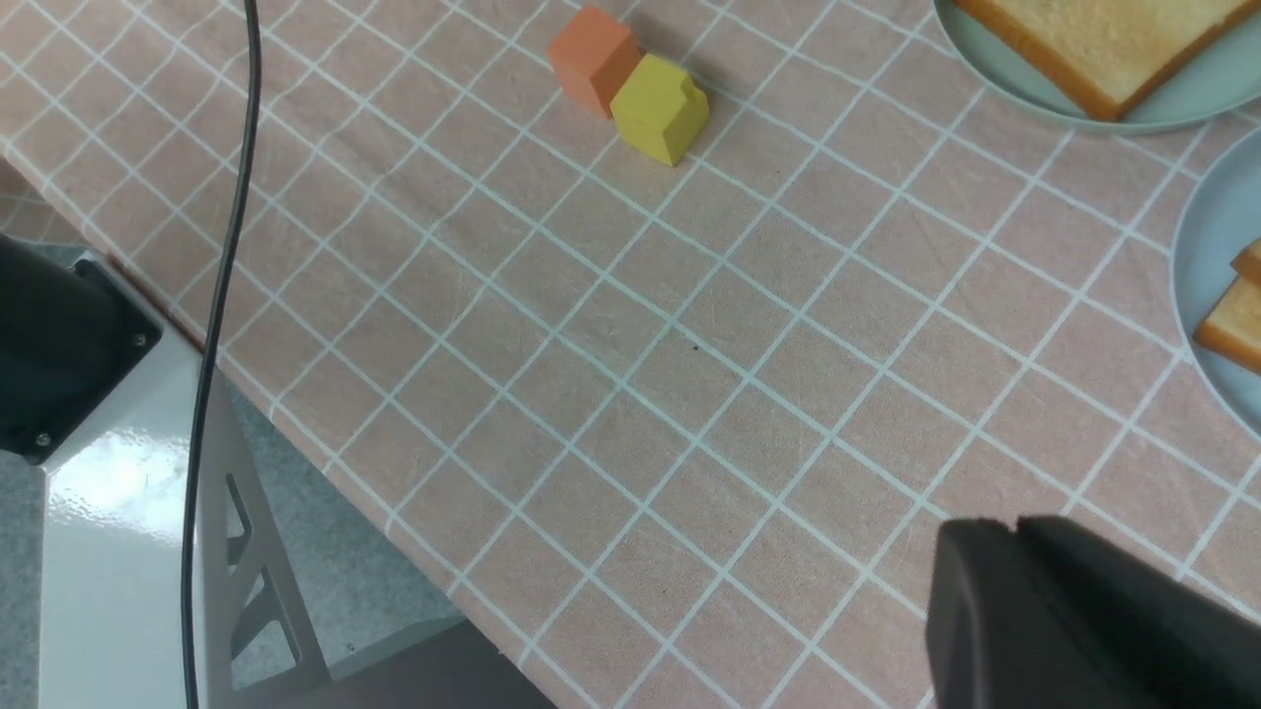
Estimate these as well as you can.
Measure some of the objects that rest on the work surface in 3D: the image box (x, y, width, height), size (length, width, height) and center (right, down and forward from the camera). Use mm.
1. yellow block: [611, 54, 97, 112], [36, 36, 39], [16, -123, 467] mm

